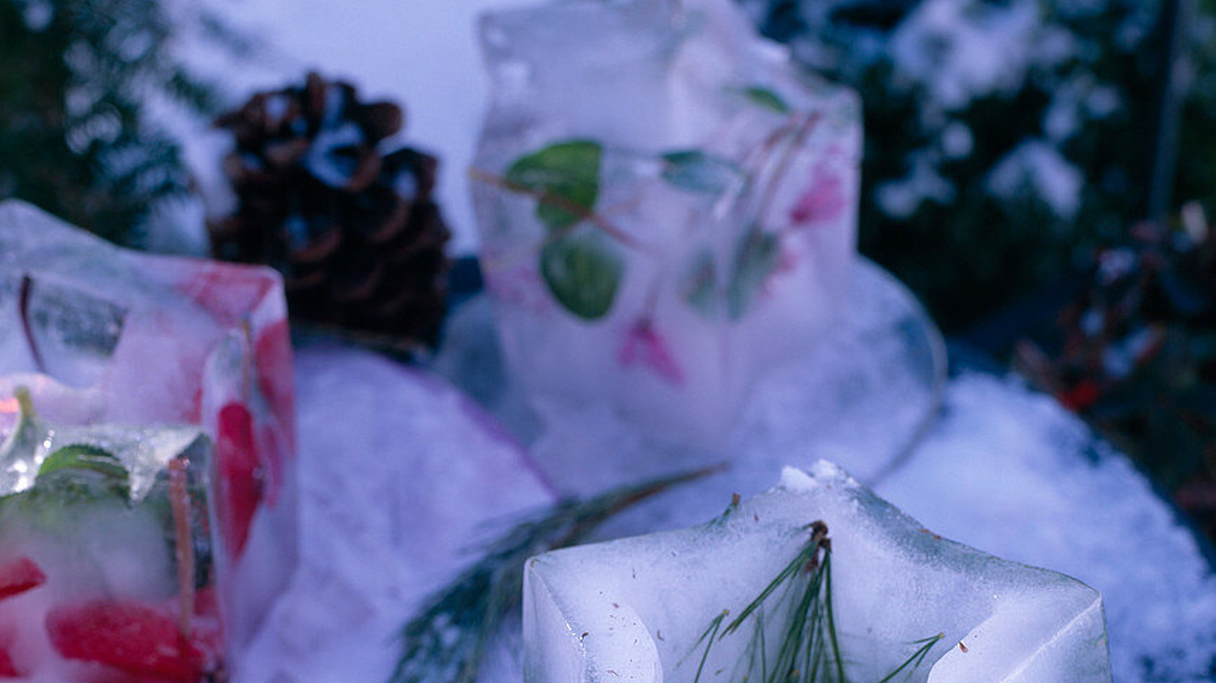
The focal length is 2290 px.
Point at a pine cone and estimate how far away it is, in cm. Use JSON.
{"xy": [338, 210], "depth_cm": 77.0}
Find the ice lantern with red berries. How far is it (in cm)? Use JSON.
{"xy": [46, 486], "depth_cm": 59.5}
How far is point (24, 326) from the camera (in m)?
0.661
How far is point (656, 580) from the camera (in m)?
0.561
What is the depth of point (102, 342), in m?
0.660
